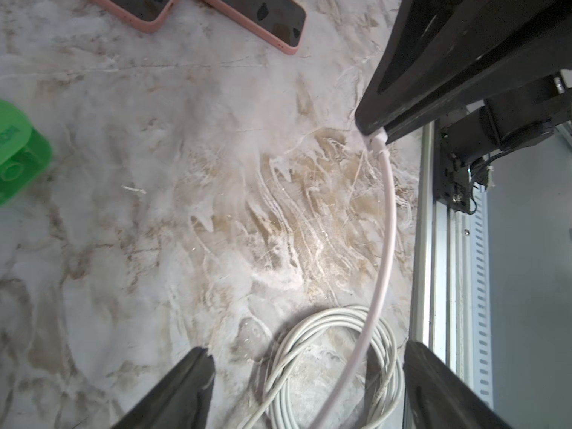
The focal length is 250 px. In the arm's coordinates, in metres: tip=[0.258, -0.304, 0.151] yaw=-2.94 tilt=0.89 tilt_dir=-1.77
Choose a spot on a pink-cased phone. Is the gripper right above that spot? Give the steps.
Pink-cased phone: pixel (146, 26)
Spot straight below the gripper: (237, 329)
Offset right in the image ≈ -0.107 m
Offset up in the image ≈ 0.246 m
Image right, in the arm's axes = (cos(yaw), sin(yaw)) = (cos(-2.94), sin(-2.94)) = (-0.980, -0.200)
Image up, in the arm's axes = (-sin(yaw), cos(yaw)) = (0.200, -0.980)
Move = offset right · image right + offset up · image up = -0.107 · (-0.980, -0.200) + 0.246 · (0.200, -0.980) = (0.154, -0.220) m
New position = tip + move = (0.258, -0.304) + (0.154, -0.220) = (0.412, -0.524) m
Length of the move = √(0.154² + (-0.220)²) = 0.269 m
Lined up (within 0.02 m)? 0.269 ≥ 0.02, so no
